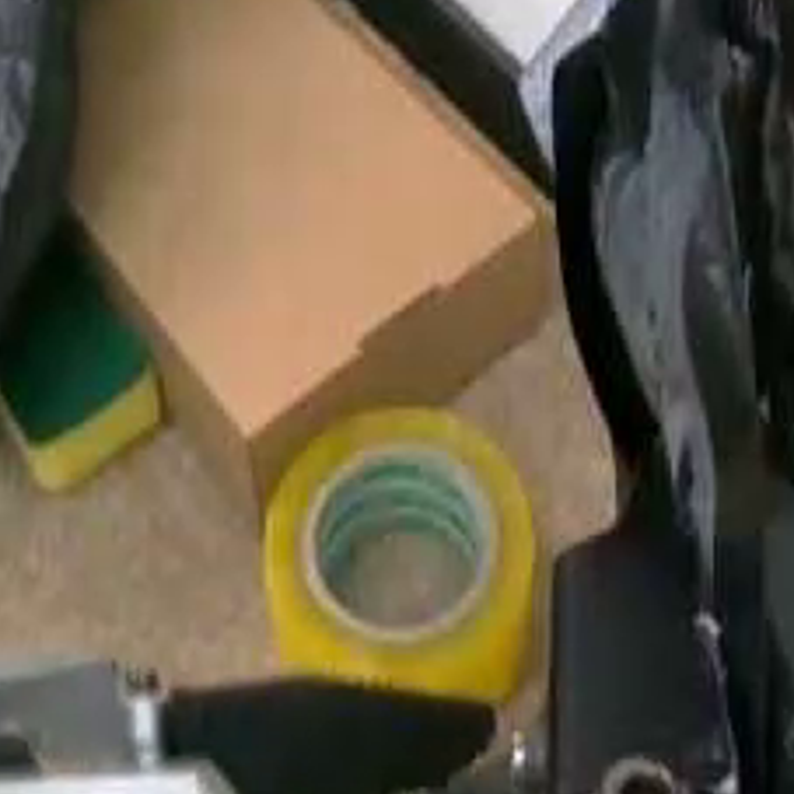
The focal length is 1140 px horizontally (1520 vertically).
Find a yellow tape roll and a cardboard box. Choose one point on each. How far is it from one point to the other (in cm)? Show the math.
Yellow tape roll: at (390, 470), depth ~ 53.0 cm
Cardboard box: at (320, 250), depth ~ 56.1 cm
Gap across the image ~ 9.1 cm
Depth gap = 56.1 - 53.0 = 3.1 cm
Distance = sqrt(gap across the image**2 + depth gap**2) = sqrt(9.1**2 + 3.1**2) = 9.6 cm
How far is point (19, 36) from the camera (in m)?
0.53
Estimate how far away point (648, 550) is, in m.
0.12
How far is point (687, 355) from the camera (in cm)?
12.3
